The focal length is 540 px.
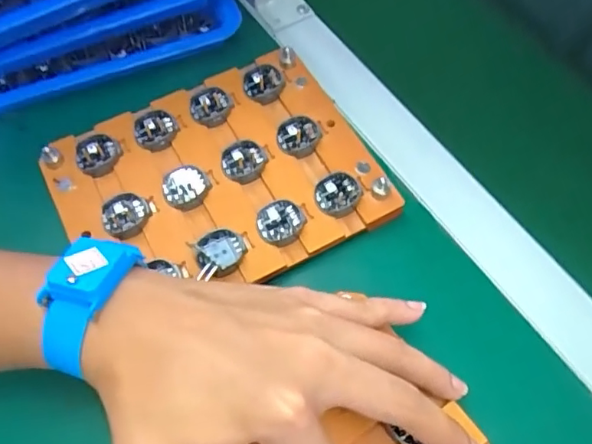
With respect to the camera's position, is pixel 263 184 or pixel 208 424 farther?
pixel 263 184

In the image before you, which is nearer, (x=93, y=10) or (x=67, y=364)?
(x=67, y=364)

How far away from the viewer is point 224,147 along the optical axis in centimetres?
34.9

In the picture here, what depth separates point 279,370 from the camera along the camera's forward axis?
0.698 feet

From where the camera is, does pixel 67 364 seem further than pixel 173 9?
No

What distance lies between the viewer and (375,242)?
33.9cm

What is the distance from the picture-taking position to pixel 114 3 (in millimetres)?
344

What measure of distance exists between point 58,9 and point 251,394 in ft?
0.84

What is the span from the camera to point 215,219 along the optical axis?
0.33 m

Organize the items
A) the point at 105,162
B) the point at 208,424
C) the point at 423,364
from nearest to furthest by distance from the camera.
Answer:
the point at 208,424
the point at 423,364
the point at 105,162

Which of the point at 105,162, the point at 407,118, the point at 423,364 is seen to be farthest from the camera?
the point at 407,118

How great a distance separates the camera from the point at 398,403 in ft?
0.76

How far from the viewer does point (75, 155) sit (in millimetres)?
345

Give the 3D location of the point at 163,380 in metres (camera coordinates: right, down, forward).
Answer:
(-0.053, 0.063, 0.216)

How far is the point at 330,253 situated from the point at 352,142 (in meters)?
0.08

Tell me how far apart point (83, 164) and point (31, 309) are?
0.401 feet

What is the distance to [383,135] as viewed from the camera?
0.41 m

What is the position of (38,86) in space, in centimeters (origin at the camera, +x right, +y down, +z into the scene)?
(-17.4, -9.2, 36.6)

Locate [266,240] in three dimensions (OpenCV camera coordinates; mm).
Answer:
(-18, 11, 320)

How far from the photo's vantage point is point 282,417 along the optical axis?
0.20 metres

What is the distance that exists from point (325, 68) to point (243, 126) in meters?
0.11

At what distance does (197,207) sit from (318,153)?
8.5 cm

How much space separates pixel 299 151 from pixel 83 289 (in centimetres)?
16.8
